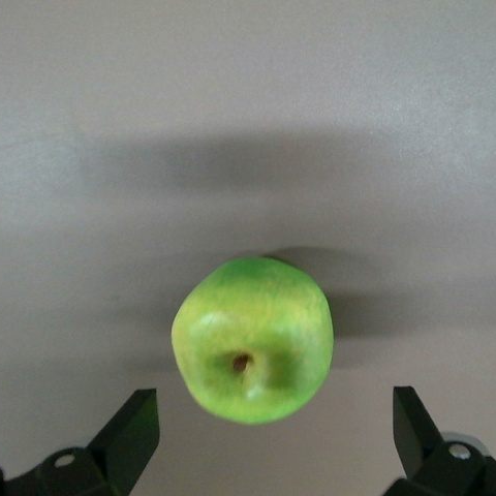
Query: Where does the green apple sit, left or right, with respect to the gripper?
Result: Left.
Query: How much more must the gripper move forward for its fingers to be level with the green apple? A rough figure will do.
Result: 2 centimetres.
Query: From the gripper's perspective, how far above or below its aim is the green apple? A rough figure will do.
Result: 2 centimetres up.
